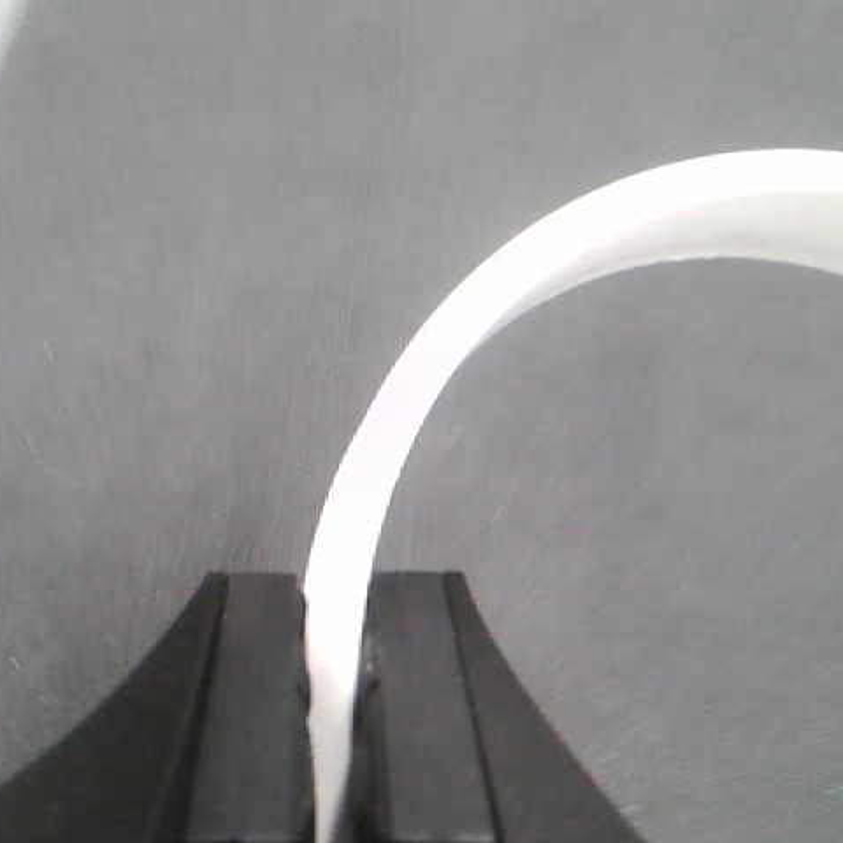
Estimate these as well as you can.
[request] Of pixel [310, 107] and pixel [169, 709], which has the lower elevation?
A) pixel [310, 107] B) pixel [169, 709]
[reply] A
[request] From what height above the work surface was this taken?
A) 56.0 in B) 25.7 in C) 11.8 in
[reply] C
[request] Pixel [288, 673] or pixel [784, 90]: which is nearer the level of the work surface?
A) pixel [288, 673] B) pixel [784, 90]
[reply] B
